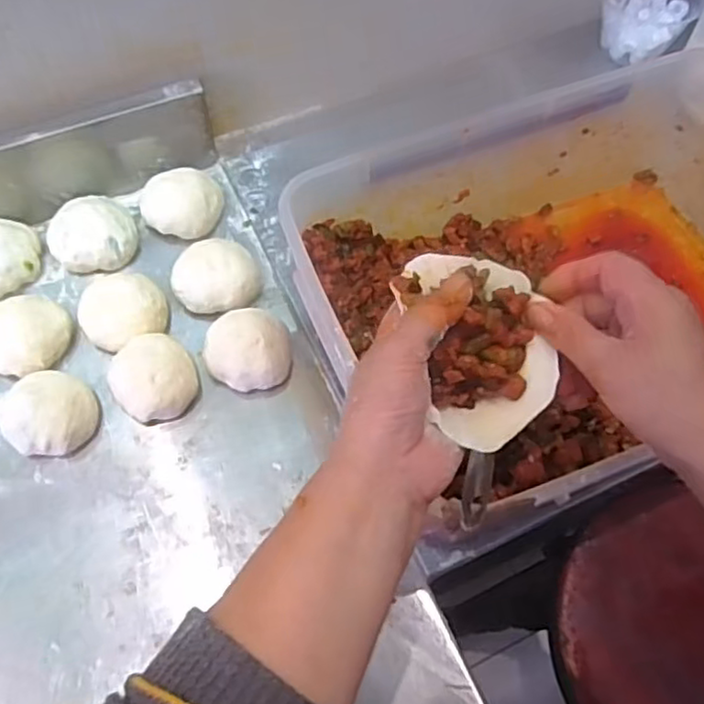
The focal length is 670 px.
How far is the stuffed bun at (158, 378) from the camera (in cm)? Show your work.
Opposite edges: (106, 378), (198, 378)
Actual size ≈ 7.8 cm
Size in pixels = 198 - 106 = 92 px
Distance = focal length × actual size / size in pixels = 670 × 7.8 / 92 = 56.8 cm
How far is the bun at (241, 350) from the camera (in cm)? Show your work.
Opposite edges: (202, 352), (291, 352)
Actual size ≈ 7.7 cm
Size in pixels = 291 - 202 = 89 px
Distance = focal length × actual size / size in pixels = 670 × 7.7 / 89 = 58.0 cm
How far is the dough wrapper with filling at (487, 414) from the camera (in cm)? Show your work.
Opposite edges: (459, 255), (496, 451)
Actual size ≈ 11.0 cm
Size in pixels = √((496 - 459)² + (451 - 255)²) = 199 px
Distance = focal length × actual size / size in pixels = 670 × 11.0 / 199 = 37.0 cm
